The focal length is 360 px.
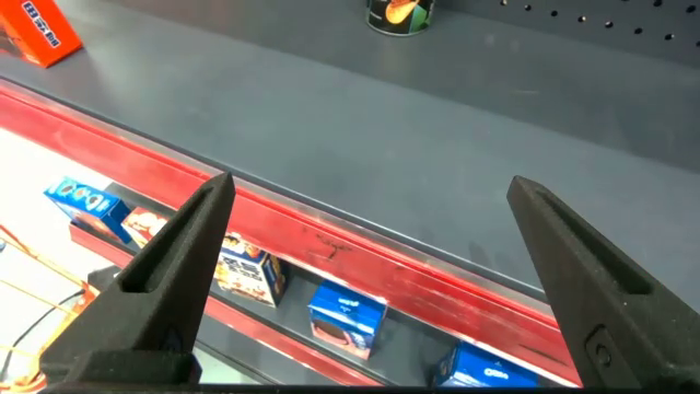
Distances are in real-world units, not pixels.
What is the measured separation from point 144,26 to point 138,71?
8.3cm

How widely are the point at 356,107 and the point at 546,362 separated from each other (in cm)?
24.2

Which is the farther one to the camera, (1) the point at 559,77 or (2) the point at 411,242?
(1) the point at 559,77

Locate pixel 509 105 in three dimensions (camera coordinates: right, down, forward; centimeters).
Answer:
(15.8, -9.0, 34.7)

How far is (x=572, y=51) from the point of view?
0.394 m

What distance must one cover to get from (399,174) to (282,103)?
0.125 meters

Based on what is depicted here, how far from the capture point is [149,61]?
35.0 centimetres

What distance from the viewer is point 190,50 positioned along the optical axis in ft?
1.189

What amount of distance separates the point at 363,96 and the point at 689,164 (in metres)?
0.302

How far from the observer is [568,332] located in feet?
0.302

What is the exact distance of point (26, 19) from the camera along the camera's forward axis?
0.307 meters

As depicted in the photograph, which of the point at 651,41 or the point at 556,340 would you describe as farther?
the point at 651,41

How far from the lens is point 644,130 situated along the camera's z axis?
1.124ft

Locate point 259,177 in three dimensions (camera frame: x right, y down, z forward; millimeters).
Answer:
(-67, -15, 271)

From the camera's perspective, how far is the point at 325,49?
37.4 centimetres

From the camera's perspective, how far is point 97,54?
35.3cm

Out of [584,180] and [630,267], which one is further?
[584,180]

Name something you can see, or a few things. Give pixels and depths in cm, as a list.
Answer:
- grey shelf (439, 130): 31.8 cm
